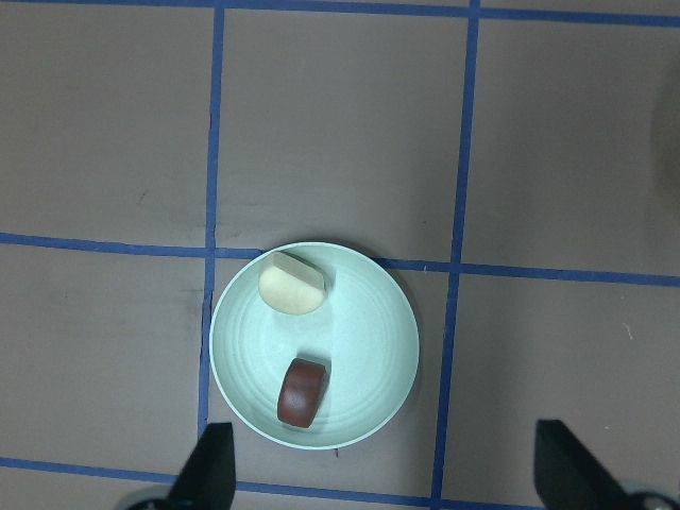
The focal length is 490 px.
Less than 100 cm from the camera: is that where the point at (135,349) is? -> yep
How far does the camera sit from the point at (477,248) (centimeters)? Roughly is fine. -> 48 cm or so.
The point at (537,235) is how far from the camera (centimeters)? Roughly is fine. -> About 47 cm.
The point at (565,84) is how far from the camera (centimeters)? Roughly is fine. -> Roughly 46 cm.
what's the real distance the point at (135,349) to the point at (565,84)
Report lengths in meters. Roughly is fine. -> Roughly 0.50 m in a straight line.
